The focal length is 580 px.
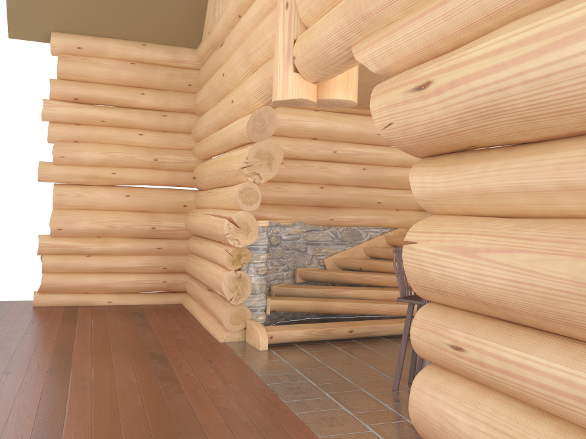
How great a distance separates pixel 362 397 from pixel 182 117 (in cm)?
630

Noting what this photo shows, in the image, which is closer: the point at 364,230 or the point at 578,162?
the point at 578,162

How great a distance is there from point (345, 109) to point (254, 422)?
5673 millimetres

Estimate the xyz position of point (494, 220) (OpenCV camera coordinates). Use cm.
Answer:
(88, 0, 252)

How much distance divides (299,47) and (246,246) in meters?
3.17

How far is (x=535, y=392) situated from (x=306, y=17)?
3.67m

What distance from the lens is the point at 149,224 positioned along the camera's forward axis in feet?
32.1

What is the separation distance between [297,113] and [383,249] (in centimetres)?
246

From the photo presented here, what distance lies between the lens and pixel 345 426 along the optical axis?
4450mm

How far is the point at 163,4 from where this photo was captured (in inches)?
372

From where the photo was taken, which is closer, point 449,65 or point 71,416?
point 449,65

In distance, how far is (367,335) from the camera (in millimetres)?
7537

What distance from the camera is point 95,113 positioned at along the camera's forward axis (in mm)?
9438

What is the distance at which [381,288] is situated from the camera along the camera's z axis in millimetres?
8439

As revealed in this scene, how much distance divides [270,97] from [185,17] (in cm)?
458

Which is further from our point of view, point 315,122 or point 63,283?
point 63,283

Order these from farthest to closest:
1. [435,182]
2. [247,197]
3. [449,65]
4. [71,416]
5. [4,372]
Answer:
[247,197] → [4,372] → [71,416] → [435,182] → [449,65]

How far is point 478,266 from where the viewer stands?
2432 mm

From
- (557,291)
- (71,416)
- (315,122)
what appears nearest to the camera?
(557,291)

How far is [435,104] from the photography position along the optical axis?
108 inches

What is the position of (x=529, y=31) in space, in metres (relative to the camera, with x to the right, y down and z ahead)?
(0.90, -0.72, 2.19)

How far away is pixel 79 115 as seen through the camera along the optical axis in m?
9.39

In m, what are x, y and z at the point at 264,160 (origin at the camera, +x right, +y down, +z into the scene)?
(-0.34, -0.70, 6.92)
